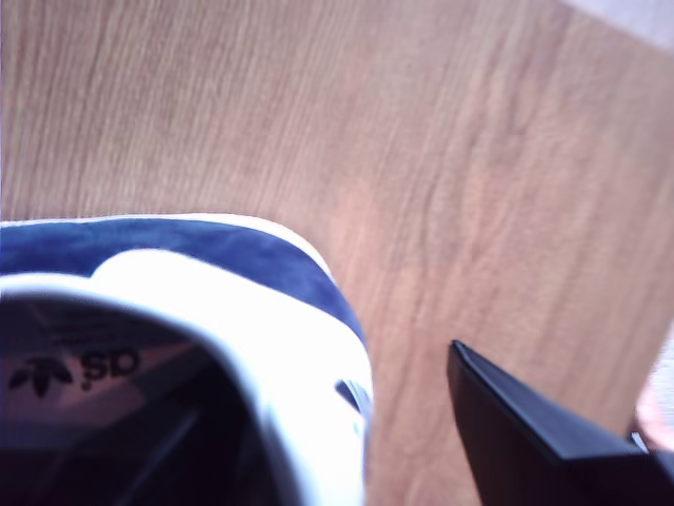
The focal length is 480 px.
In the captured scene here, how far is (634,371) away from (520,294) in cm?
6.0

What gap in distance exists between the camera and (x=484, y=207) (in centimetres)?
17.5

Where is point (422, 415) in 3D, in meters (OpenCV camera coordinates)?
(0.031, 0.063, 0.185)

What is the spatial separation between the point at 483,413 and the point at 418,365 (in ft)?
0.248

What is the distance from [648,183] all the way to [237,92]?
154 millimetres

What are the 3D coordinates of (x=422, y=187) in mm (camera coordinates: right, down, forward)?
(28, -24, 171)

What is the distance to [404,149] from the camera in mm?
168

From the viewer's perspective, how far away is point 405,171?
0.555 ft

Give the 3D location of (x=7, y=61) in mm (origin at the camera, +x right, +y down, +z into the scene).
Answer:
(-104, -60, 149)

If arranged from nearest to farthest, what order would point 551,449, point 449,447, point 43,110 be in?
1. point 551,449
2. point 43,110
3. point 449,447

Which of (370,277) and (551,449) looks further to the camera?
(370,277)

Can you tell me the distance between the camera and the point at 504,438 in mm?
97

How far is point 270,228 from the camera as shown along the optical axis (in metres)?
0.165

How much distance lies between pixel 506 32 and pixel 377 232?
0.082 m

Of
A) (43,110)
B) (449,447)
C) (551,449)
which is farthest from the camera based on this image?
(449,447)

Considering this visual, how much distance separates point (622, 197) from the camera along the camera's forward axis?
0.181 m

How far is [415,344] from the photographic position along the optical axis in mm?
180

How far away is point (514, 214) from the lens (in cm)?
17.7

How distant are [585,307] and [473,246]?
5.2cm

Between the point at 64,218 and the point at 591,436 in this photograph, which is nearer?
the point at 591,436

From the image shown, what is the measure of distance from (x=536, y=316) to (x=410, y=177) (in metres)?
0.073

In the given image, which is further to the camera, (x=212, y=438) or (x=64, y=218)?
(x=64, y=218)

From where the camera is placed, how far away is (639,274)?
0.613 ft
